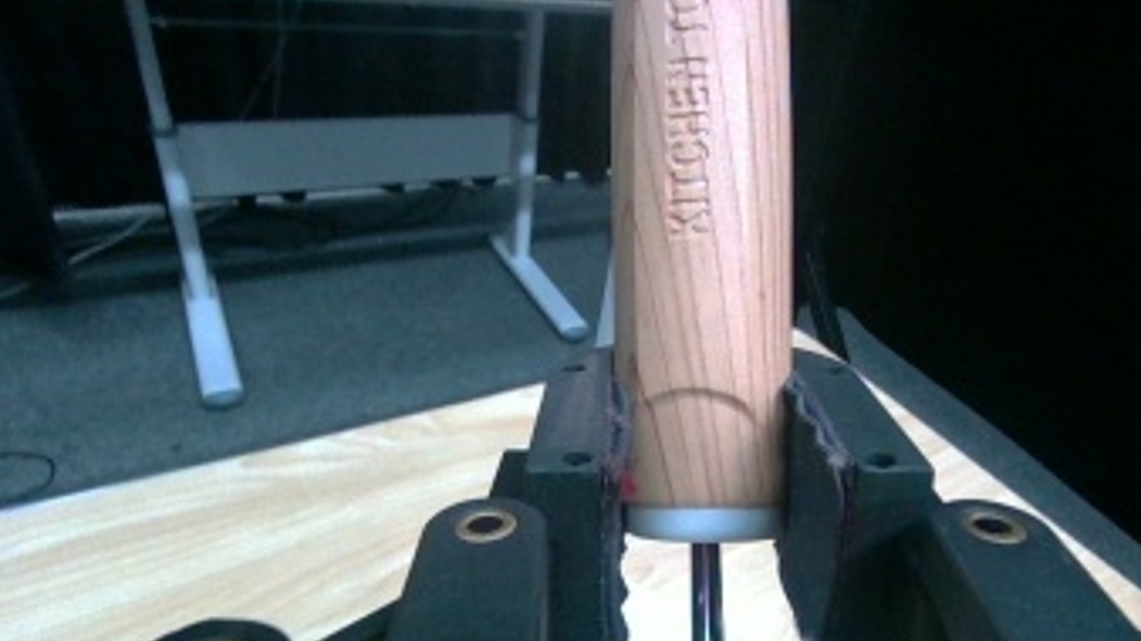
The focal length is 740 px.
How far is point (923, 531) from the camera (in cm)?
7.5
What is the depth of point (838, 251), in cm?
187.9
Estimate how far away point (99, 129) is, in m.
1.724
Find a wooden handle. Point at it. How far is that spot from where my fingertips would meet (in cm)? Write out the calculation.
Where the fingertips would meet: at (690, 437), depth ≈ 11.4 cm
Wooden handle: at (700, 32), depth ≈ 9.5 cm
Forward = object depth - fingertip depth = 9.5 - 11.4 = -1.9 cm
Right of the fingertips ≈ 0.0 cm
Down from the fingertips ≈ -5.4 cm
Distance = √(forward² + right² + down²) = √((-1.9)² + 0.0² + (-5.4)²) = 5.7 cm
